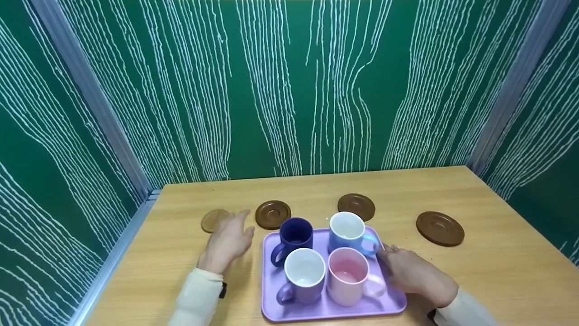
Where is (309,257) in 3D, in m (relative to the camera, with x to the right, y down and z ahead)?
(0.063, 0.187, 0.482)

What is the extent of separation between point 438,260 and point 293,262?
369 mm

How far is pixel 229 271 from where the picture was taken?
59.0 centimetres

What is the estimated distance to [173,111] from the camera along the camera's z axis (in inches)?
28.70

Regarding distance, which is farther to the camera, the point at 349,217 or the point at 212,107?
the point at 212,107

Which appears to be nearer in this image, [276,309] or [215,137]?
[276,309]

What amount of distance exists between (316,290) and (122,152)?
0.724 m

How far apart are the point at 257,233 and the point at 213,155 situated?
1.055ft

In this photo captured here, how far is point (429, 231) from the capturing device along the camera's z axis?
0.634 meters

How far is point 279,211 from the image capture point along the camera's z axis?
72.6cm

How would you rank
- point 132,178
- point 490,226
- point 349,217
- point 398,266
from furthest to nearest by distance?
point 132,178
point 490,226
point 349,217
point 398,266

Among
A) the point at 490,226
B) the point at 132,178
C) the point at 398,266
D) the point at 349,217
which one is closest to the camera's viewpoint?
the point at 398,266

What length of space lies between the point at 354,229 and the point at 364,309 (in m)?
0.160

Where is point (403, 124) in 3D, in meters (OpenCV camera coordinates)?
(0.405, -0.131, 0.769)

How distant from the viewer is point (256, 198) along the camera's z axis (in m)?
0.817

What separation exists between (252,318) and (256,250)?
16.6cm

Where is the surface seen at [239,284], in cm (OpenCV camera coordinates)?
(-9.0, 28.0, 56.0)

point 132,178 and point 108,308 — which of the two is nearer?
point 108,308

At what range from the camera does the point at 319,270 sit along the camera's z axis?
0.464 m

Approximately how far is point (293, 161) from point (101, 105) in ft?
2.016

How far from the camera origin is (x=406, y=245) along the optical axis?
61.3 cm

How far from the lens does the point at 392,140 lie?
2.651ft

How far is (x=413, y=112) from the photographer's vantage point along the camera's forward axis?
0.747 metres
